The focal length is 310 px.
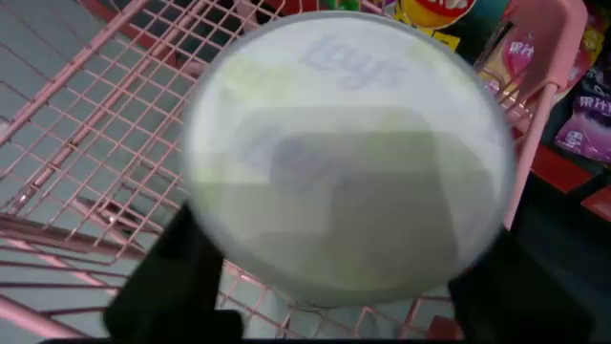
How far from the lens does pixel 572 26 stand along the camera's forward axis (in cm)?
19.3

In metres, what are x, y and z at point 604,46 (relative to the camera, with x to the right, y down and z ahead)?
(0.446, -0.192, 0.459)

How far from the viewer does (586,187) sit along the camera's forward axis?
0.416 meters

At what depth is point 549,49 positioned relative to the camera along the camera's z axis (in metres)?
0.194

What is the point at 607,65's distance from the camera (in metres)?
0.444

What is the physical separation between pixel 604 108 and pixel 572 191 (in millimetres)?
117

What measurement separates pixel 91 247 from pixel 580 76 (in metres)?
0.616

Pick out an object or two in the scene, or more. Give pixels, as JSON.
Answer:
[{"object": "white lid", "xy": [348, 157]}]

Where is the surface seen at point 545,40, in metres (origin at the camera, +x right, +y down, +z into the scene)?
(0.159, -0.089, 0.203)

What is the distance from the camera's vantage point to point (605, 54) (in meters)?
0.452

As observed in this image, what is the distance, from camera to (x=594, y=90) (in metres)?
0.427

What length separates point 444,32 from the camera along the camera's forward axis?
0.522 ft

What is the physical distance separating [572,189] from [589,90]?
0.140m

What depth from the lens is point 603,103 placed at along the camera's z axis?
1.364ft
